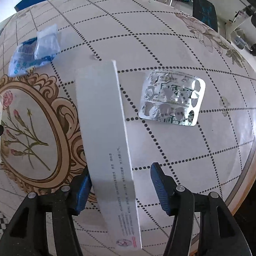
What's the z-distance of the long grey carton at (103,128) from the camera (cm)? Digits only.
9.4
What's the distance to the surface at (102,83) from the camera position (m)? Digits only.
0.091
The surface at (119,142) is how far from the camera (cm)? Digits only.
9.6
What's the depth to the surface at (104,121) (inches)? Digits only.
3.7
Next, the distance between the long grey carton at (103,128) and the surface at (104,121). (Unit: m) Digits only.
0.005
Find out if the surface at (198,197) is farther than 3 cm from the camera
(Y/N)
Y
